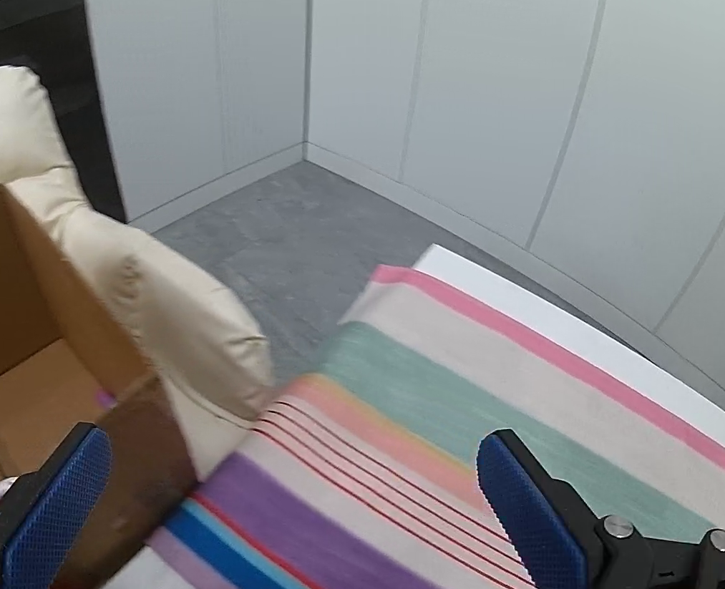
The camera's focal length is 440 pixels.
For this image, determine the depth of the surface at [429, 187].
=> approx. 54.2 in
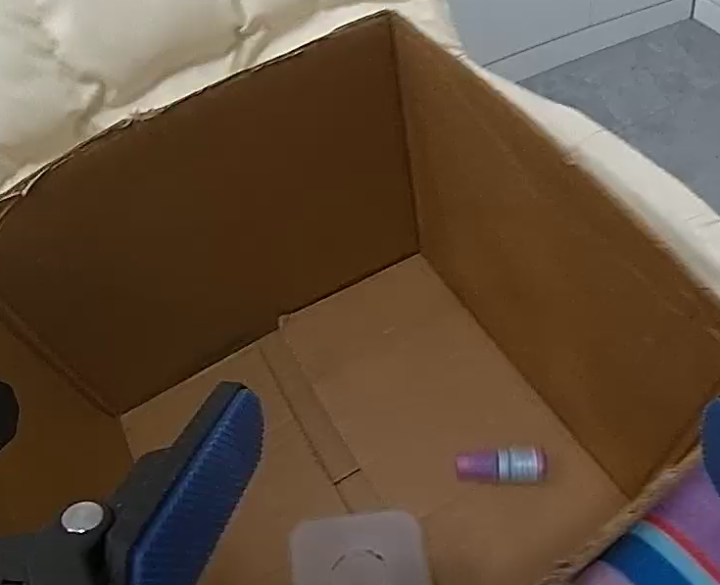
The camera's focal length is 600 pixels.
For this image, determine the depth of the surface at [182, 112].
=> approx. 12.0 in
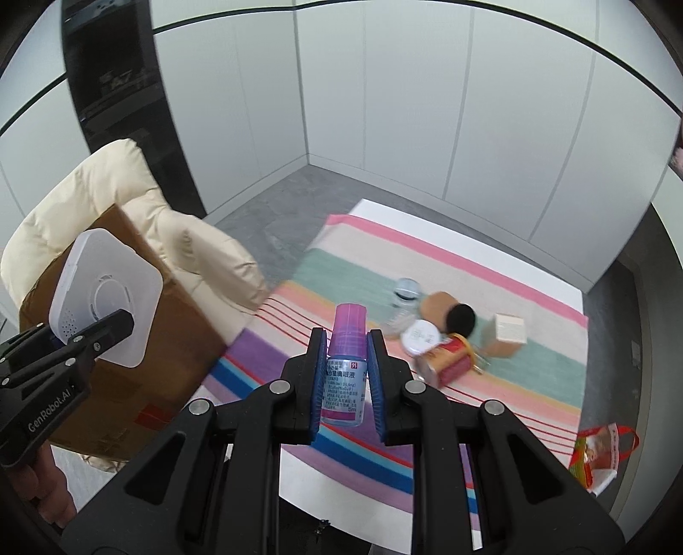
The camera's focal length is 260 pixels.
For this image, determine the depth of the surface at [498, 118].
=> approx. 29.8 in
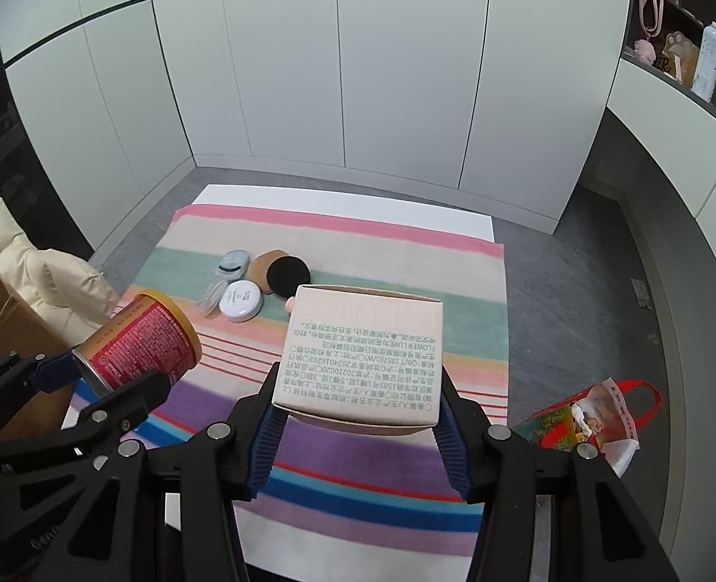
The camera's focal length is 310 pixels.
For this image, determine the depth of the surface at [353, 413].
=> approx. 3.4 in
